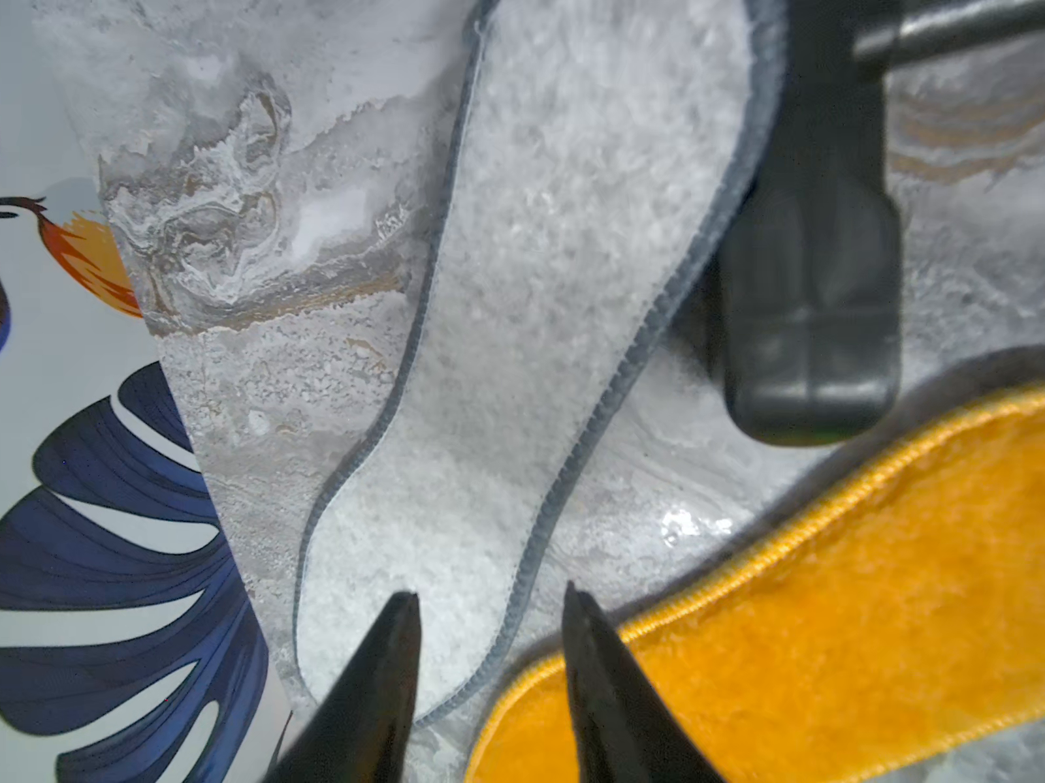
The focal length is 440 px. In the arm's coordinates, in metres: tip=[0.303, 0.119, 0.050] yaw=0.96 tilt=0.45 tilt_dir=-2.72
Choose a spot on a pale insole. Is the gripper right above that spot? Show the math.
Pale insole: pixel (554, 270)
Spot straight below the gripper: (546, 515)
Error right in the image ≈ 0.002 m
Error up in the image ≈ 0.067 m
Image right, in the arm's axes = (cos(yaw), sin(yaw)) = (cos(0.96), sin(0.96)) = (0.574, 0.819)
Image up, in the arm's axes = (-sin(yaw), cos(yaw)) = (-0.819, 0.574)
Move = error right · image right + error up · image up = 0.002 · (0.574, 0.819) + 0.067 · (-0.819, 0.574) = (-0.054, 0.040) m
New position = tip + move = (0.303, 0.119) + (-0.054, 0.040) = (0.249, 0.159) m
Distance to move = √((-0.054)² + 0.040²) = 0.067 m
Lined up (within 0.02 m)? 0.067 ≥ 0.02, so no
